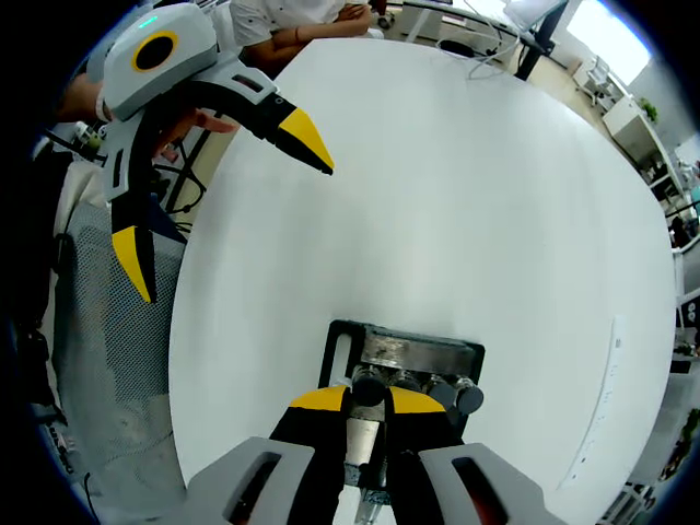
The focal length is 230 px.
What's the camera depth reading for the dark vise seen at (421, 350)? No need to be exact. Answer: 6 in
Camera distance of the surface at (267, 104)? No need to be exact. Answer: 4 in
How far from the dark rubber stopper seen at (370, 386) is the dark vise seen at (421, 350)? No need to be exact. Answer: 2 in
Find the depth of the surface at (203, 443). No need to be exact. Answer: 7 in
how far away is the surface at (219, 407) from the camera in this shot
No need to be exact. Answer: 7 in
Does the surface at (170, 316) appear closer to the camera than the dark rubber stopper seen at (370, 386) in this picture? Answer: No
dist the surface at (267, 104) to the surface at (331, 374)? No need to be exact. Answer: 8 in
